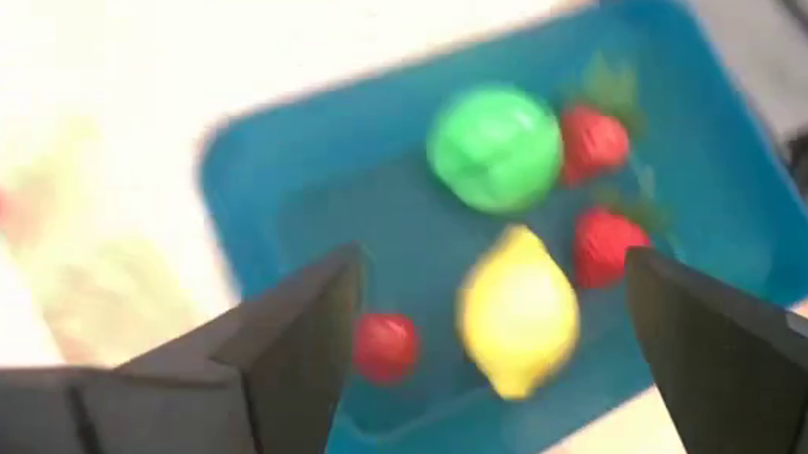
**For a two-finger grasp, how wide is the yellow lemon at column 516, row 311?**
45 mm

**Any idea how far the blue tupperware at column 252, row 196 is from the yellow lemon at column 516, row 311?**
108 mm

